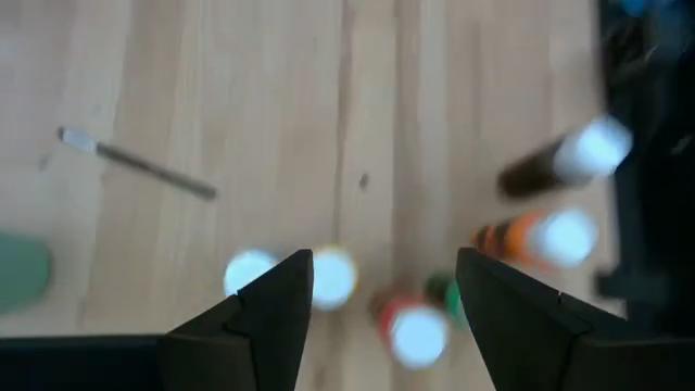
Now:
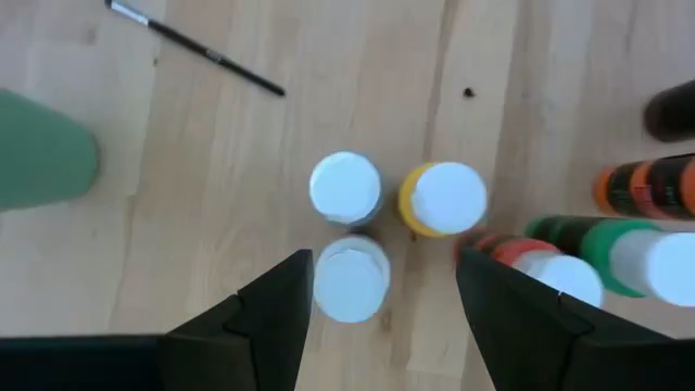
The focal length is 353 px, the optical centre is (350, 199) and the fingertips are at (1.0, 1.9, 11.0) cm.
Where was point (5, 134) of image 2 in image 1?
out of view
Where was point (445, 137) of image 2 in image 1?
[349, 217]
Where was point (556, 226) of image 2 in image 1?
[435, 282]
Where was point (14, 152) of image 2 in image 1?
out of view
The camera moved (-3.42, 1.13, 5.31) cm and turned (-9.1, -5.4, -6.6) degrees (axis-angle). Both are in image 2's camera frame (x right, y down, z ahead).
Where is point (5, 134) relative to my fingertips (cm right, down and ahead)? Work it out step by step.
In image 1: out of view, so can't triangulate
Depth by eye ≈ 16.8 cm
Right of the camera ≈ -16.6 cm
Down from the camera ≈ -3.1 cm
From the fingertips = (right, down, depth) - fingertips = (-16.6, -3.1, 16.8) - (1.0, 1.9, 11.0) = (-17.6, -5.0, 5.8) cm
Between the fingers? no
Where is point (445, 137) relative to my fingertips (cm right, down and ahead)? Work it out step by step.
In image 1: (349, 217)
Lens distortion: small
Without the rotation = (349, 217) rotated by (9.1, 5.4, 6.6) degrees = (384, 163)
Shift in x = 384 - 445 = -61 px
Pixels from centre = 384 - 350 = 34 px
Depth = (focal length * move right - pixels from centre * move ahead) / shift = (353 * (-3.42) - 34 * 5.31) / (-61) = (-1207.26 - 180.54) / (-61) = -1387.8 / (-61) = 22.8 cm
Right of the camera = (x - centre x) * depth / focal length = (445 - 350) * 22.8 / 353 = 6.1 cm
Down from the camera = (y - centre y) * depth / focal length = (137 - 199) * 22.8 / 353 = -4.0 cm
From the fingertips = (right, down, depth) - fingertips = (6.1, -4.0, 22.8) - (1.0, 1.9, 11.0) = (5.1, -5.9, 11.8) cm
Between the fingers? no
